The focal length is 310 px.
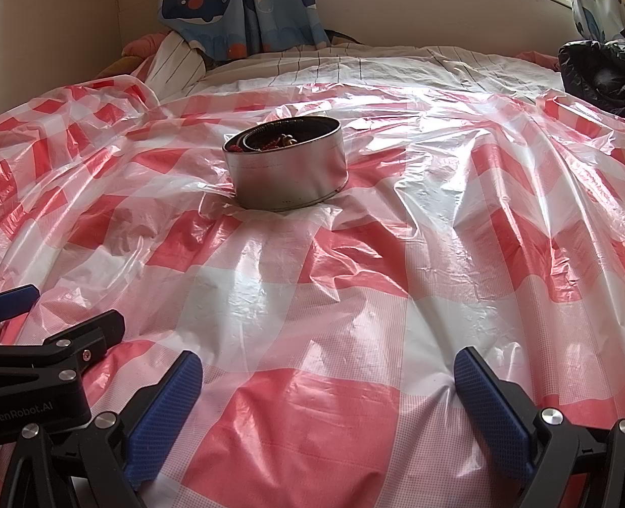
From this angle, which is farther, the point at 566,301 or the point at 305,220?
the point at 305,220

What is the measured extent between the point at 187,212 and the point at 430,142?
21.2 centimetres

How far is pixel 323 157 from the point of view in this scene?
8.53 inches

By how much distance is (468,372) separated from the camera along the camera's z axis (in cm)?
9.0

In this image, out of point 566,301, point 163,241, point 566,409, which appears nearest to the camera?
point 566,409

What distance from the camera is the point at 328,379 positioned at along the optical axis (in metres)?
0.106

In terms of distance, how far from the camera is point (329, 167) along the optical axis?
0.224 meters

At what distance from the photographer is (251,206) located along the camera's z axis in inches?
9.15

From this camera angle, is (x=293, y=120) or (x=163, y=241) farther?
(x=293, y=120)

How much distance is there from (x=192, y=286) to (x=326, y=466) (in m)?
0.118

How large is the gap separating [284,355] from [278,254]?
0.070 metres

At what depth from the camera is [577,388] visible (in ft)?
0.250

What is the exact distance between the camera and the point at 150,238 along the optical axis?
20.3 cm

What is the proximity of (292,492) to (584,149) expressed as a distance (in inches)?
16.00

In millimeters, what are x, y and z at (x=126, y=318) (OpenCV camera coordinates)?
(-104, 35, 149)

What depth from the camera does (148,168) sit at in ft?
0.861

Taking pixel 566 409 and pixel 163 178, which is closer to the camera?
pixel 566 409

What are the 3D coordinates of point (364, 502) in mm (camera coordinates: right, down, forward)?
(14, 73, 69)

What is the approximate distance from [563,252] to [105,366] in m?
0.236

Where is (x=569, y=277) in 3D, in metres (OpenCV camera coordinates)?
(0.128, 0.010, 0.116)

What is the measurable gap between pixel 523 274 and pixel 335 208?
0.422 feet

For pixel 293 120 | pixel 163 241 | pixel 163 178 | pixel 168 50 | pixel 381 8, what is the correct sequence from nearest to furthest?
pixel 163 241 < pixel 163 178 < pixel 293 120 < pixel 168 50 < pixel 381 8

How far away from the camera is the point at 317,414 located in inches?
3.69
